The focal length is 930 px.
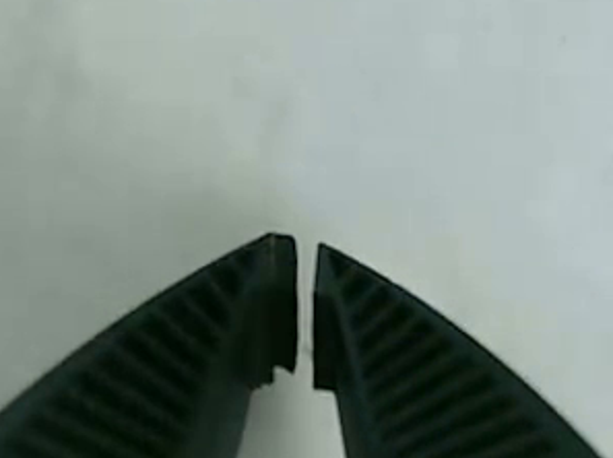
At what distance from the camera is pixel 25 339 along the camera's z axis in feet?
0.47

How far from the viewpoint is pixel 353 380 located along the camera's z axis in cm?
10.3

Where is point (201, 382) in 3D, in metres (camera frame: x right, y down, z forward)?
(-0.011, 0.016, 0.102)

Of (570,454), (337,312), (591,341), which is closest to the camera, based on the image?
(570,454)

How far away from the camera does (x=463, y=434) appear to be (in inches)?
3.70

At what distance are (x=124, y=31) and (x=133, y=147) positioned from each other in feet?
0.06

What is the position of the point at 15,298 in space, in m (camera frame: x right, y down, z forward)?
(-0.043, 0.010, 0.143)

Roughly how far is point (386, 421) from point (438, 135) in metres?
0.06

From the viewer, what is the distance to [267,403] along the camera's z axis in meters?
0.14

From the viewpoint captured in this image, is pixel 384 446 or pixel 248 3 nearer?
pixel 384 446

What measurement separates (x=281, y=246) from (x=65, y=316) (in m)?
0.04

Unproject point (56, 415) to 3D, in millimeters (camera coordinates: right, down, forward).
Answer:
(-25, 18, 96)

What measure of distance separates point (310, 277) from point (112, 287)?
1.16 inches

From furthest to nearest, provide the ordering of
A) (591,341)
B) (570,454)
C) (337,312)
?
(591,341)
(337,312)
(570,454)

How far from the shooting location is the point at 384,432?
9.5 centimetres

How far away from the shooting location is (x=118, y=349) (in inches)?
4.14

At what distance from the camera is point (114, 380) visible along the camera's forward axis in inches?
3.98

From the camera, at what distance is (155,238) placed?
14.1 centimetres

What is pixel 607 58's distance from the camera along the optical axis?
13.7 cm

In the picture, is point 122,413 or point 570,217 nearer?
point 122,413
